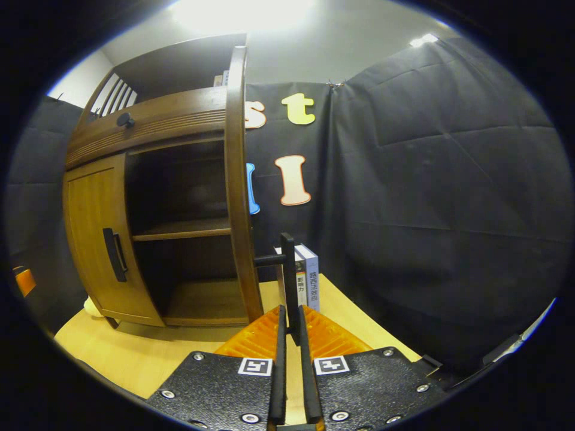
Judging by depth only, is the spot at pixel <214, 112> nearer to the viewer than the spot at pixel <230, 285>?
yes
Which is closest to the camera between the spot at pixel <157, 321> and the spot at pixel <364, 277>? Tell me briefly.
The spot at pixel <157, 321> sits closer.
Which of the spot at pixel <374, 252> and the spot at pixel <256, 158> is the camera farther from? Tell me briefly.
The farther one is the spot at pixel <256, 158>.
Depth estimate for the spot at pixel <153, 328>, please. A rough figure will do. Tell me briefly.
Maybe 0.44 metres.
In three-dimensional space, how far apart are the spot at pixel <374, 252> and the spot at pixel <256, 158>? A rough figure will do. Tell me briefly.
About 0.82 metres, straight-line.
